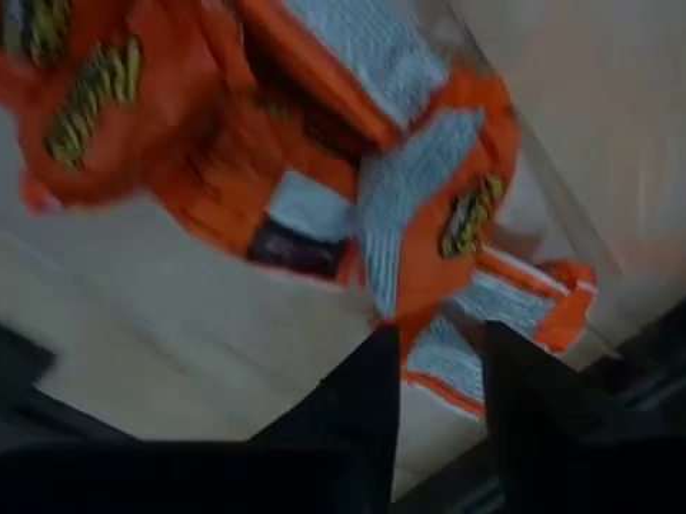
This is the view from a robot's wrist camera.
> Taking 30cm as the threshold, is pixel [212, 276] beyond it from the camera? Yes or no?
No.
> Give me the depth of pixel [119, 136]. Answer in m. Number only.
0.106
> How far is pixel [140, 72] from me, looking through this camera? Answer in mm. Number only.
101
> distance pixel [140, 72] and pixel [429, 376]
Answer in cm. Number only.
12.1
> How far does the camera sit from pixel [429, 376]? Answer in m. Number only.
0.158
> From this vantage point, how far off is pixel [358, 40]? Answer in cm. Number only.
10.8
